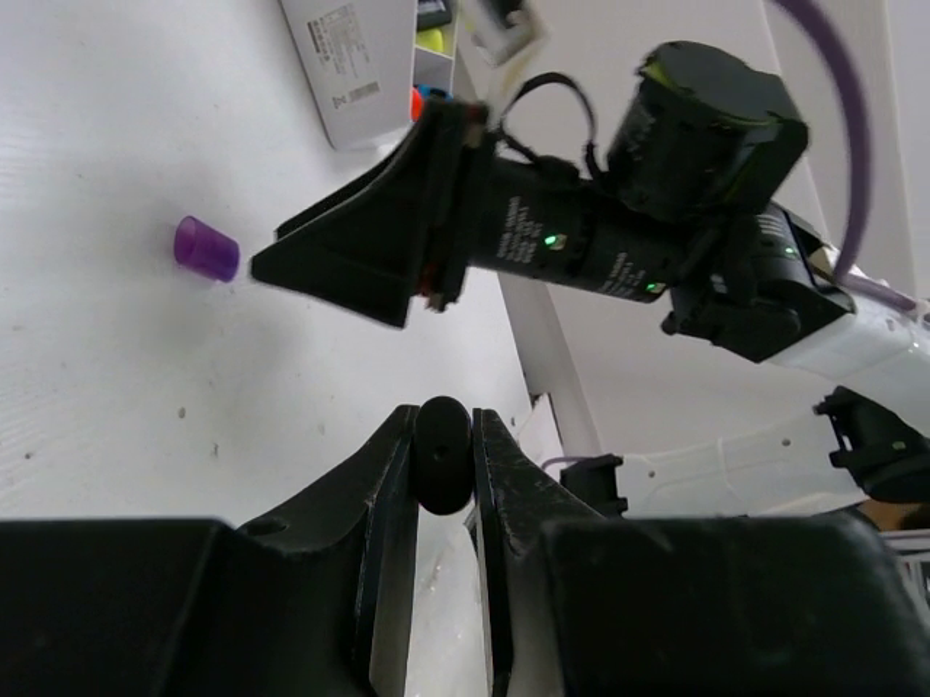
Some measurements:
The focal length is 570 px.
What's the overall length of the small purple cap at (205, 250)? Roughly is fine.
approx. 3cm
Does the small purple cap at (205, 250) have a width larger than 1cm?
yes
